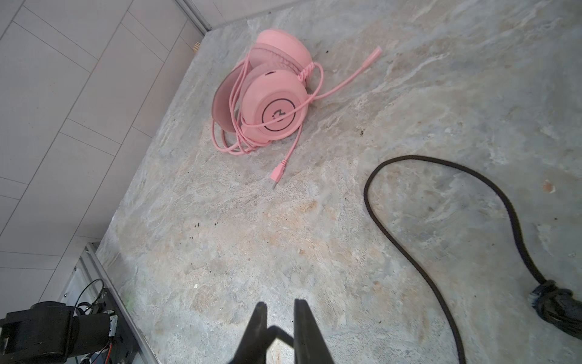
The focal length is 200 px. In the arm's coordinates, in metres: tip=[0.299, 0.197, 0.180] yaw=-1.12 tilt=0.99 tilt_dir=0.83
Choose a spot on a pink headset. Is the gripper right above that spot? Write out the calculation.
Pink headset: pixel (276, 104)
Going straight down, the gripper lands at: (352, 301)
Gap right in the picture ≈ -0.053 m
Gap up in the picture ≈ 0.231 m
Picture right, in the arm's axes = (cos(yaw), sin(yaw)) = (cos(-1.12), sin(-1.12)) = (0.436, -0.900)
Picture up, in the arm's axes = (-sin(yaw), cos(yaw)) = (0.900, 0.436)
Move = gap right · picture right + gap up · picture up = -0.053 · (0.436, -0.900) + 0.231 · (0.900, 0.436) = (0.185, 0.148) m
New position = tip + move = (0.299, 0.197) + (0.185, 0.148) = (0.484, 0.345) m
Distance to move = √(0.185² + 0.148²) = 0.237 m
Lined up (within 0.02 m)? 0.237 ≥ 0.02, so no
